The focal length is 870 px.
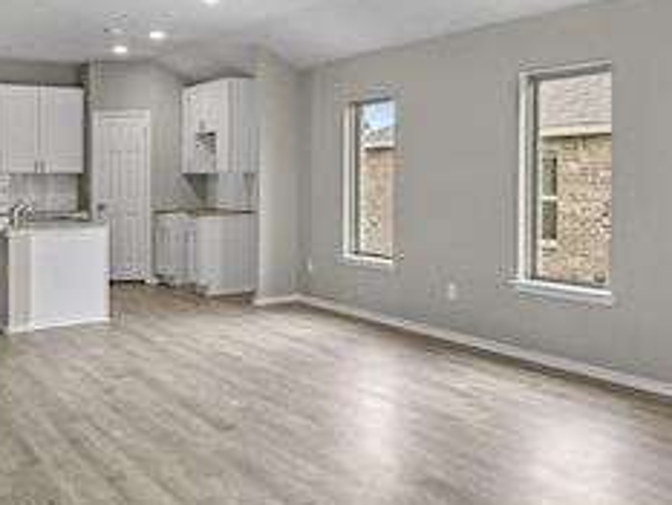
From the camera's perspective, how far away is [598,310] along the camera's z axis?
215 inches

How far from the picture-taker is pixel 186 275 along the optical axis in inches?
428

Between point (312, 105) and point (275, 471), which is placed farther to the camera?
point (312, 105)

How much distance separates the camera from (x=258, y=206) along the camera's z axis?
9039 millimetres

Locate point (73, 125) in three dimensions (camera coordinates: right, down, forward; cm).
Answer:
(-299, -155, 1117)

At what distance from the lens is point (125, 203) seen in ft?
36.6

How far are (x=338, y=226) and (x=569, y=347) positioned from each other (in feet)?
10.8

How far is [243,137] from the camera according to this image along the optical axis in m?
9.89

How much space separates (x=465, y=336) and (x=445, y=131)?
5.29 ft

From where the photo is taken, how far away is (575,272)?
5784 mm

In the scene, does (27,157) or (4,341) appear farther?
(27,157)

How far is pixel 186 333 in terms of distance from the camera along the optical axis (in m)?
7.55

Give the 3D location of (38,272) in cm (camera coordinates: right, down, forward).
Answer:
(-235, 13, 792)

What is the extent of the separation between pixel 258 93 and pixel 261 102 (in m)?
0.09

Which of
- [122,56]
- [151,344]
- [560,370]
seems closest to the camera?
[560,370]

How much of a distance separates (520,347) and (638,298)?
4.00 ft

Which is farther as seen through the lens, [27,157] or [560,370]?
[27,157]

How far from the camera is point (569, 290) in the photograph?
5.69m

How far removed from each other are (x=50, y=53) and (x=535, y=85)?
6.42m

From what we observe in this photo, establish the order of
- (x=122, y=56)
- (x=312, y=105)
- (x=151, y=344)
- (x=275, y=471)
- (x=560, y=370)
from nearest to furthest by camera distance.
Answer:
(x=275, y=471) → (x=560, y=370) → (x=151, y=344) → (x=312, y=105) → (x=122, y=56)

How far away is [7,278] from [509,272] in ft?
13.6

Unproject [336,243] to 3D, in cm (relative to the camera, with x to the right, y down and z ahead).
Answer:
(6, -10, 854)

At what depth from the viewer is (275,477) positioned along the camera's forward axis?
3.96m
